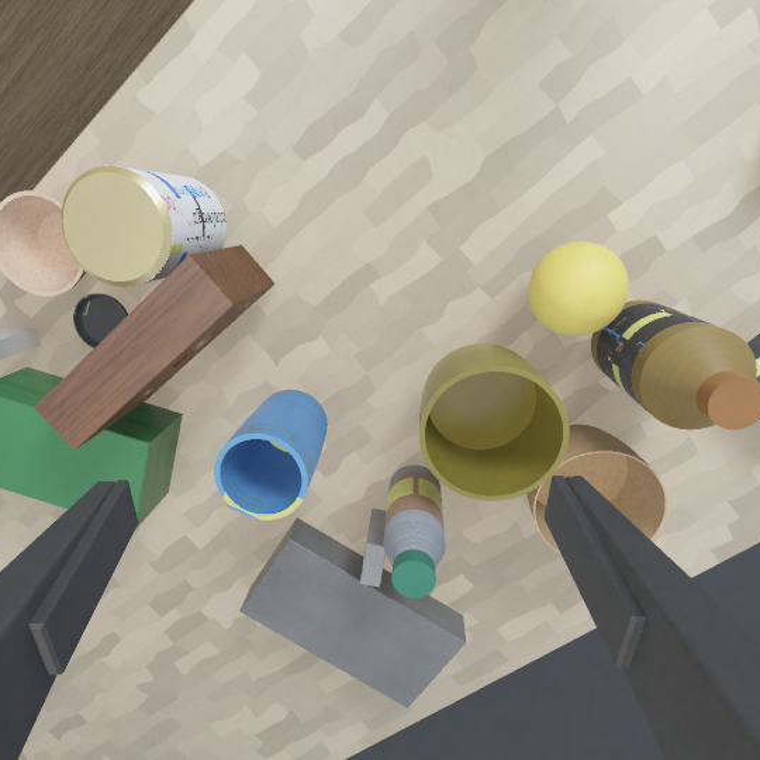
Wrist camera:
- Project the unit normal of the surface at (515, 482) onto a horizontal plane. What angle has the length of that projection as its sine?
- 89 degrees.
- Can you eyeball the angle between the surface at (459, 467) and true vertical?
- 2 degrees.
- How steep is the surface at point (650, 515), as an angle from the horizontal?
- 89 degrees.
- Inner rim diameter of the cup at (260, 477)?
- 60 mm.
